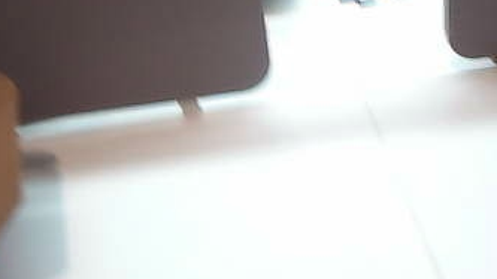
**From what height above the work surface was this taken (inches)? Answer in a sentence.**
The camera is at 15.0 in.

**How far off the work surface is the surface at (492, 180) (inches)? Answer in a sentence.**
It's 0.0 in up.

